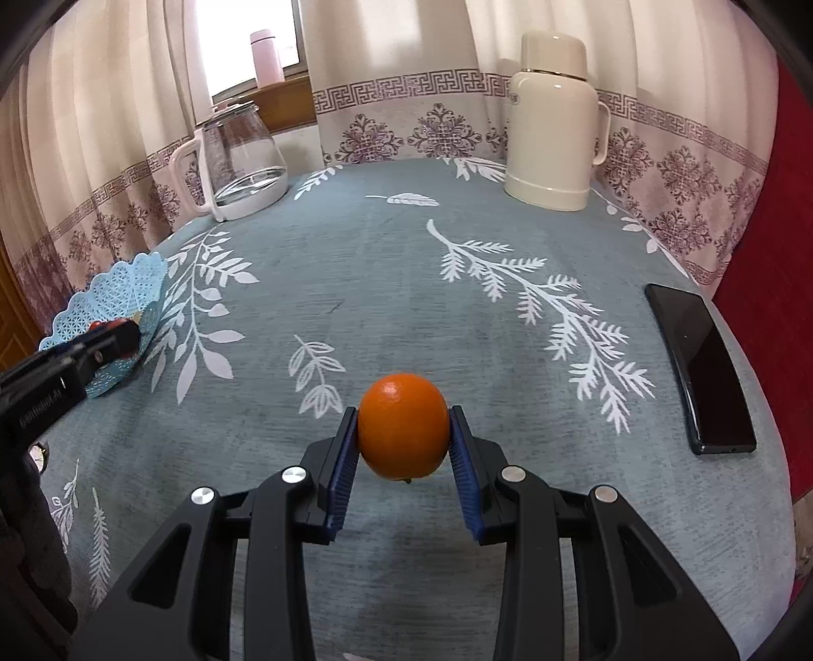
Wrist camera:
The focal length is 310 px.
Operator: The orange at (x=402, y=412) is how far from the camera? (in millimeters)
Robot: It's roughly 101 millimeters from the lens.
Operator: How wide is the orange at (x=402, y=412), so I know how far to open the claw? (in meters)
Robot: 0.032 meters wide.
